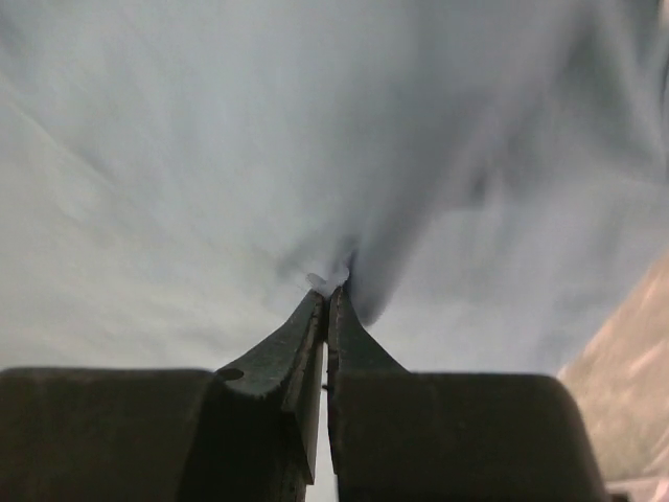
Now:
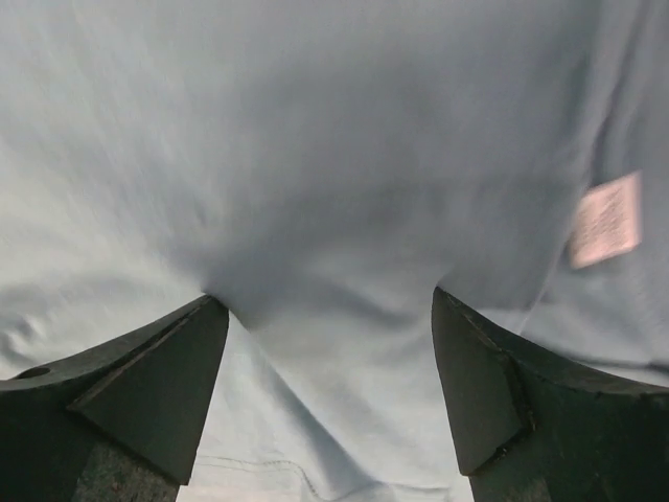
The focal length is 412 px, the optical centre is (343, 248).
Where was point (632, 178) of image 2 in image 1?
out of view
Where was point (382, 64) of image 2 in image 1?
out of view
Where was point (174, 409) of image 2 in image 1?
on the gripper
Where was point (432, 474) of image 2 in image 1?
[431, 289]
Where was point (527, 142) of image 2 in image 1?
out of view
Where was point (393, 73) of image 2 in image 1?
out of view
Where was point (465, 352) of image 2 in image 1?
on the gripper
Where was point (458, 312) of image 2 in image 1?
on the gripper
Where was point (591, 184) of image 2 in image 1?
out of view
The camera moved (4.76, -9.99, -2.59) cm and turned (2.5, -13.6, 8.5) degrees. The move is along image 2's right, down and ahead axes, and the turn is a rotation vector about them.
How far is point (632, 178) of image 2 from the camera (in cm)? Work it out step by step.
Match in image 1: out of view, so can't triangulate
Depth ~ 12.9 cm
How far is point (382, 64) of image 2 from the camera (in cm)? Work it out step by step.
Match in image 1: out of view, so can't triangulate
Depth ~ 11.6 cm
